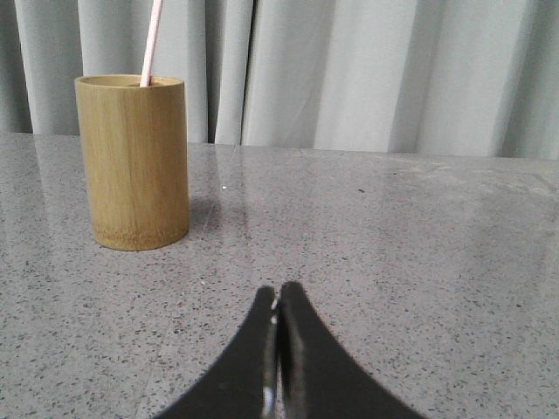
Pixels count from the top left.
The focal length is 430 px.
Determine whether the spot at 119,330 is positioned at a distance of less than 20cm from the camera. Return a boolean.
false
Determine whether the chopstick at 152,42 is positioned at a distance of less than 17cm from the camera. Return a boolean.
false
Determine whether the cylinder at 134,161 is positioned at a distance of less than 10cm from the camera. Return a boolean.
false
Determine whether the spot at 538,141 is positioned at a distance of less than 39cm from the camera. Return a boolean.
false
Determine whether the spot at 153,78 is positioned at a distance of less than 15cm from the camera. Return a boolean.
false
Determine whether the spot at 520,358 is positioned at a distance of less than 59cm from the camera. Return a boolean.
true
